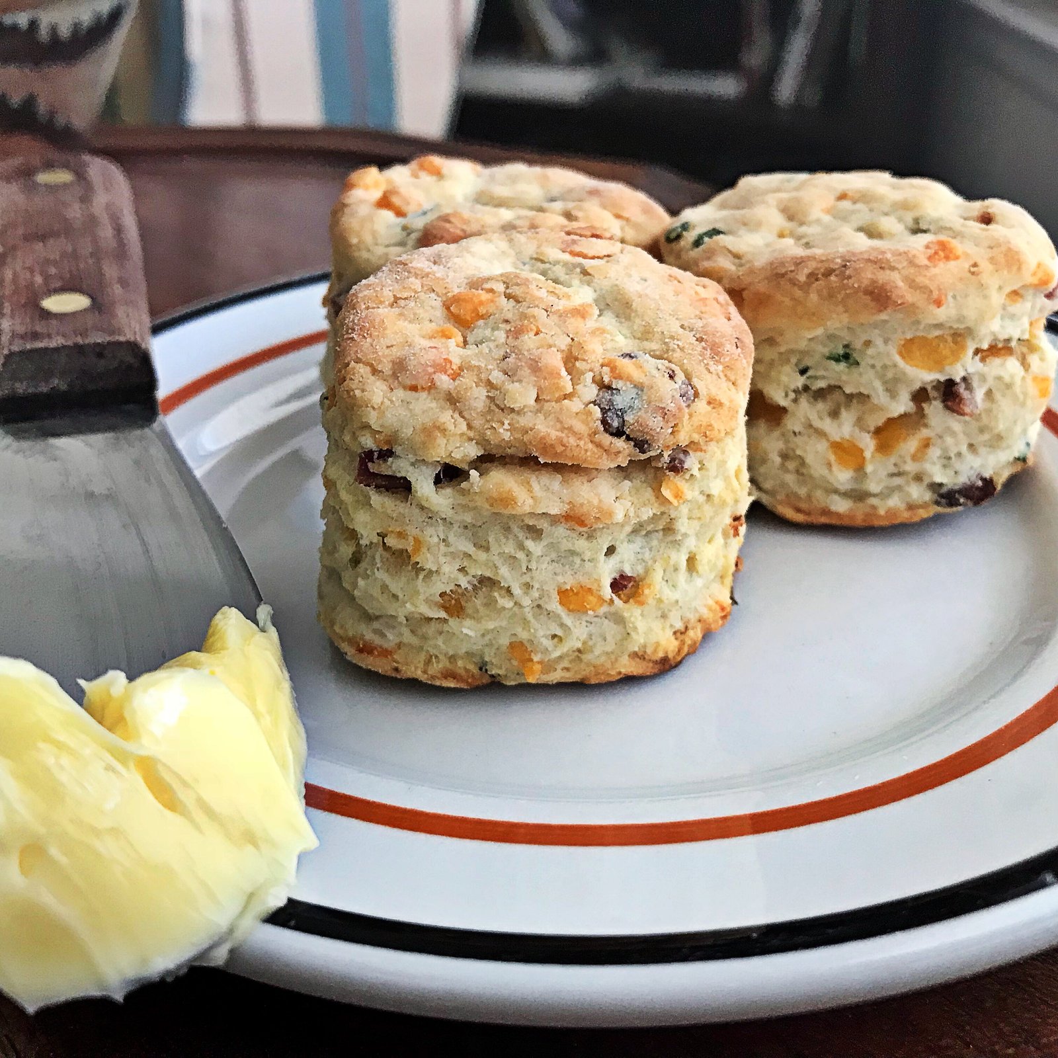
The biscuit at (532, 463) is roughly 2.4 inches across.
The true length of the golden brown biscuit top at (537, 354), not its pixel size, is 2.3 inches.
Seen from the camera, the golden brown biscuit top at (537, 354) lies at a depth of 9.8 inches.
